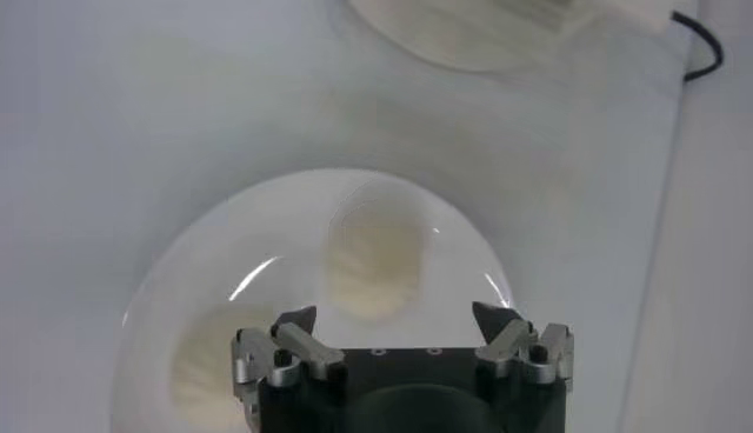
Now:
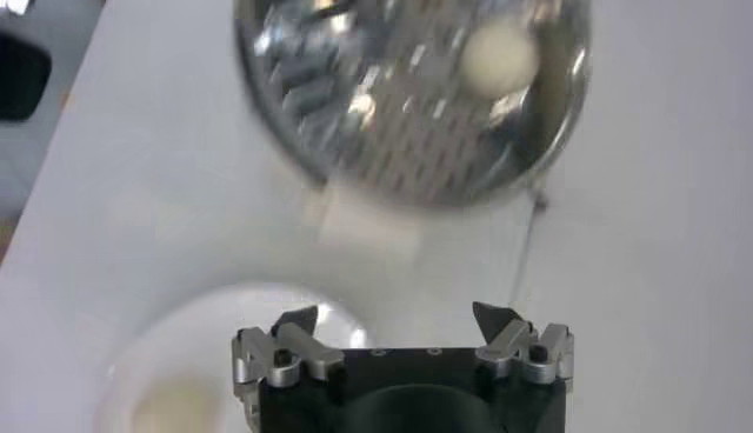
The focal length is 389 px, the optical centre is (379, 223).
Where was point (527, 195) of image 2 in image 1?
[673, 62]
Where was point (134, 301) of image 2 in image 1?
[159, 205]
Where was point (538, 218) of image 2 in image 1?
[689, 86]
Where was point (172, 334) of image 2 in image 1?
[218, 249]
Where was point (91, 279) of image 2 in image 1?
[92, 171]
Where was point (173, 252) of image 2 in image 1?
[209, 131]
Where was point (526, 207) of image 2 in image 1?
[673, 78]
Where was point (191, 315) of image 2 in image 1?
[243, 219]
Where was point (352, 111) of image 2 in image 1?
out of view
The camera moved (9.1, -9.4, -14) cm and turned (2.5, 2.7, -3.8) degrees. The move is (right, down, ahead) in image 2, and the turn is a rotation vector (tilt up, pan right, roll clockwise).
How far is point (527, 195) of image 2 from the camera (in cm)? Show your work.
In image 1: (673, 62)
Lens distortion: small
Corrected for the turn = (673, 62) rotated by (-2.5, -2.7, 3.8) degrees = (650, 105)
Shift in x = 650 - 527 = 123 px
Pixels from centre = 650 - 379 = 271 px
Depth = (focal length * move right - pixels from centre * move ahead) / shift = (389 * 9.1 - 271 * (-14)) / 123 = (3539.9 - (-3794)) / 123 = 7333.9 / 123 = 59.6 cm
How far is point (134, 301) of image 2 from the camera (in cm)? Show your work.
In image 1: (159, 205)
Lens distortion: small
Corrected for the turn = (159, 205) rotated by (-2.5, -2.7, 3.8) degrees = (136, 206)
Shift in y = 206 - 301 = -95 px
Pixels from centre = 206 - 223 = -17 px
Depth = (focal length * move down - pixels from centre * move ahead) / shift = (389 * (-9.4) - (-17) * (-14)) / (-95) = (-3656.6 - 238) / (-95) = -3894.6 / (-95) = 41.0 cm
